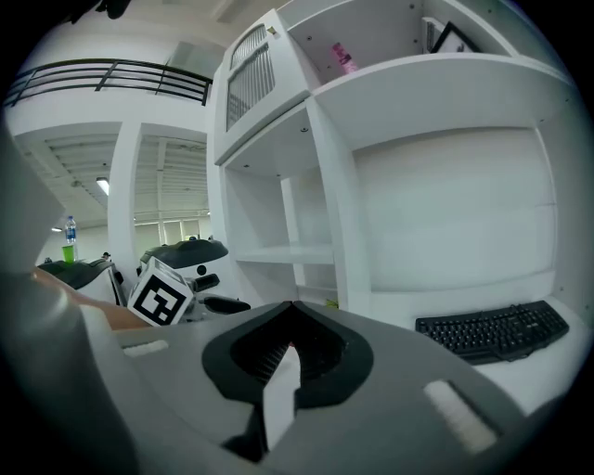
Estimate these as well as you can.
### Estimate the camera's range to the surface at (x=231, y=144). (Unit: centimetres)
27.2

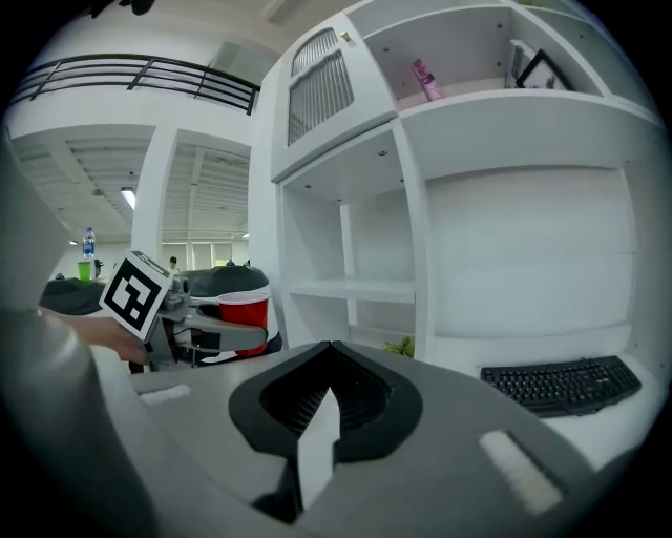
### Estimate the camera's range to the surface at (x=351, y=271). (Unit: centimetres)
59.8

